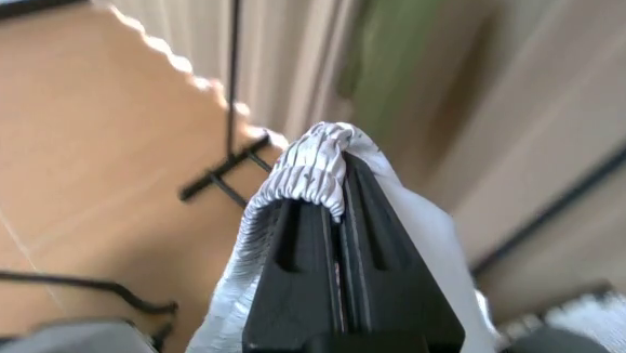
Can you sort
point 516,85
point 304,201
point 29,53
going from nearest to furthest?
point 304,201 < point 516,85 < point 29,53

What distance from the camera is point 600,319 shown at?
2.447ft

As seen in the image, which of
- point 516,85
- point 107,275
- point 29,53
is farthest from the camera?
point 29,53

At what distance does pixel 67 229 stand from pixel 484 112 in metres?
1.110

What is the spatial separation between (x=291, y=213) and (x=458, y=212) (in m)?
0.901

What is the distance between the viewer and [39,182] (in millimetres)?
1053

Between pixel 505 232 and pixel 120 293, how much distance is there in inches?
38.33

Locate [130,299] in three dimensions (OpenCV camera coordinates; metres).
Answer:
(-0.471, 0.317, 0.898)

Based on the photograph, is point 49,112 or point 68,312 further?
point 49,112

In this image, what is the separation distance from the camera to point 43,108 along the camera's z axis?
1.218 meters

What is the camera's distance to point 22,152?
3.629ft

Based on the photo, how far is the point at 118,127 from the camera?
1.211 metres

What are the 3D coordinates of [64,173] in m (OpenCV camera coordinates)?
(-0.777, -0.008, 1.082)

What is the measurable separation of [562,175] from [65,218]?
1.239 meters

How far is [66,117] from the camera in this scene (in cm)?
120.9

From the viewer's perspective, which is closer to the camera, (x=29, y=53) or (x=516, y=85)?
(x=516, y=85)

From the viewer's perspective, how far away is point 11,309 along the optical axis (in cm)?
83.9

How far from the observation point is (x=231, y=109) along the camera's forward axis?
1.225 m

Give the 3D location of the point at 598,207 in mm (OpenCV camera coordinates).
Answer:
(535, 58, 670)

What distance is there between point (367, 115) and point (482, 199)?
1.114 ft

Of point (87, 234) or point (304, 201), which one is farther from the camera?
point (87, 234)

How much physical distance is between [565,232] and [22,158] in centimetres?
150.0

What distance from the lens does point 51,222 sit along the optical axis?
98.4 centimetres
